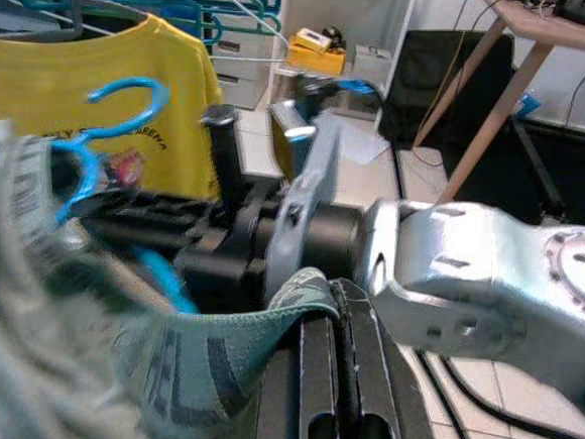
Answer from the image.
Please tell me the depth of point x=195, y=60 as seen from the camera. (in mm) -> 466 millimeters
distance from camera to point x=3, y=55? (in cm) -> 34 centimeters
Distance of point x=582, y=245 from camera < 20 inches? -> Yes
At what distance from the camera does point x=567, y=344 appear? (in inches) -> 6 inches
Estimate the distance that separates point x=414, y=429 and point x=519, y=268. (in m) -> 0.12 meters
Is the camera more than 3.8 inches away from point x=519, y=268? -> Yes
